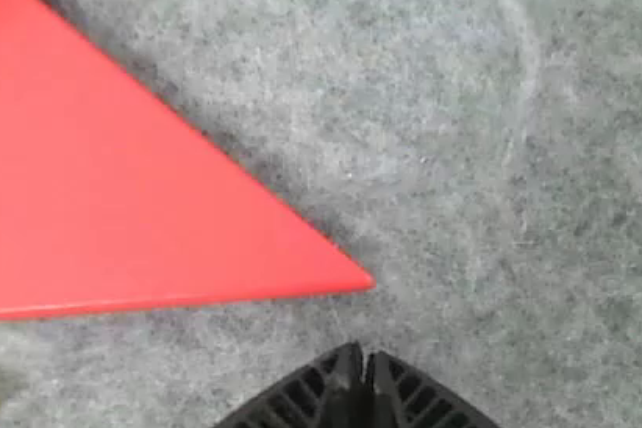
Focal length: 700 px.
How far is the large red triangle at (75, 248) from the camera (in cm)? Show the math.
Physical span ≈ 4.4 cm
Endpoints: (17, 318), (182, 120)
Span in pixels = √((182 − 17)² + (318 − 120)²) = 258 px
Depth = focal length × physical span / span in pixels = 700 × 4.4 / 258 = 11.9 cm
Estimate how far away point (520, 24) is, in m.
0.148
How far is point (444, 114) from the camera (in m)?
0.144
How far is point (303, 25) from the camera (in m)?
0.143
